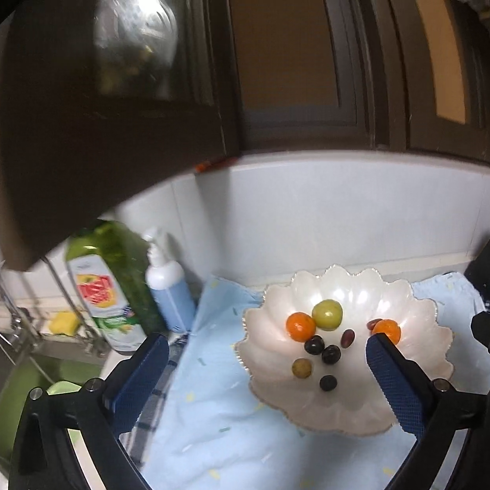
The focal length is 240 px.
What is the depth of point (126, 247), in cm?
29.1
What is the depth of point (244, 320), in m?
0.31
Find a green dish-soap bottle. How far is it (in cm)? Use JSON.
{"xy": [114, 282], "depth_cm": 27.4}
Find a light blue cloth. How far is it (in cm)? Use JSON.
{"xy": [223, 426], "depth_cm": 24.0}
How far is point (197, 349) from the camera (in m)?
0.35
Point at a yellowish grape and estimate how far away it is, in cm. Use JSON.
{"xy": [302, 368], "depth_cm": 28.5}
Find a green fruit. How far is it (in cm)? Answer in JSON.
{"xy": [327, 313], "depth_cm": 33.9}
